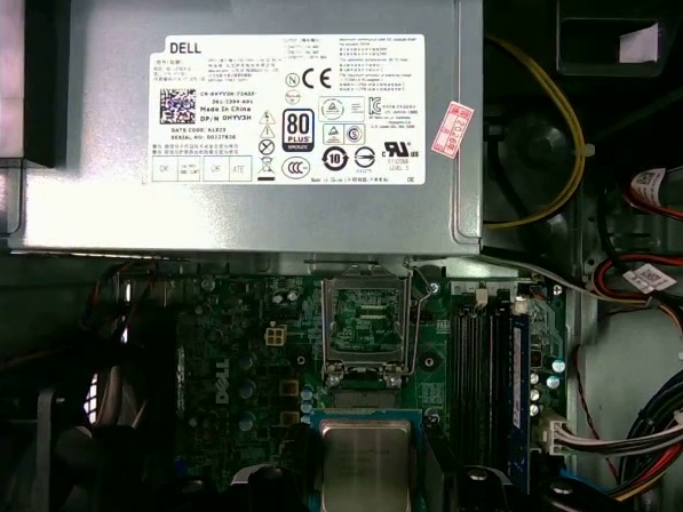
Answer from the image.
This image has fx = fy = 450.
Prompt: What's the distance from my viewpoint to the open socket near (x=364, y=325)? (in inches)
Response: Around 10.4 inches.

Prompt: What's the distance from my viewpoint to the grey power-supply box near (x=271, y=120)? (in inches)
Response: Around 5.0 inches.

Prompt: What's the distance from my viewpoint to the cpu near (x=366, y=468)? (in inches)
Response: Around 5.7 inches.

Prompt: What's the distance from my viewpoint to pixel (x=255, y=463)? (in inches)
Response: Around 10.3 inches.

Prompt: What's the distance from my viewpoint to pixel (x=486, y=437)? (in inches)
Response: Around 10.2 inches.

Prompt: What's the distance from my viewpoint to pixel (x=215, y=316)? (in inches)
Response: Around 10.5 inches.

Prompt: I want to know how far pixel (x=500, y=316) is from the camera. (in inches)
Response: The depth is 10.0 inches.

